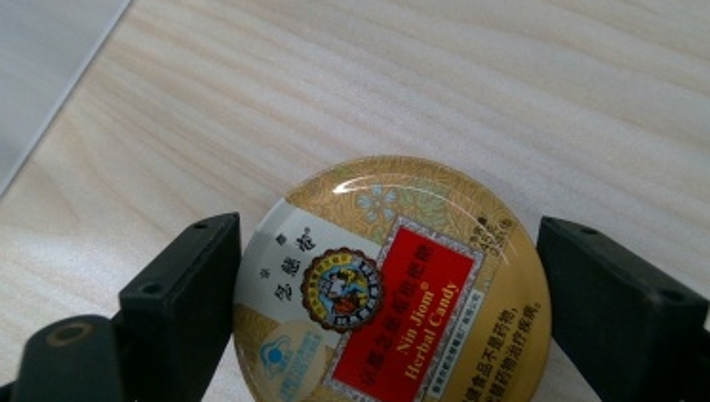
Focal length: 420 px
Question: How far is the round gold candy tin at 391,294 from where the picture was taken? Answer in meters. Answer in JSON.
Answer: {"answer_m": 0.077}

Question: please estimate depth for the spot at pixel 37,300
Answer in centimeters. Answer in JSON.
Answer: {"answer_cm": 11.5}

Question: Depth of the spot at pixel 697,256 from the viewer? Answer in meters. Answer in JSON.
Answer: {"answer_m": 0.113}

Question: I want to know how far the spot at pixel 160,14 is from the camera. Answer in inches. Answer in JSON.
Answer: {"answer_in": 4.9}

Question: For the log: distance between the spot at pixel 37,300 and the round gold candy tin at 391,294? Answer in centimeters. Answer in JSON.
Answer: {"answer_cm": 10.6}

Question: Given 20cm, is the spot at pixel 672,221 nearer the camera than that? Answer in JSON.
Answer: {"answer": true}

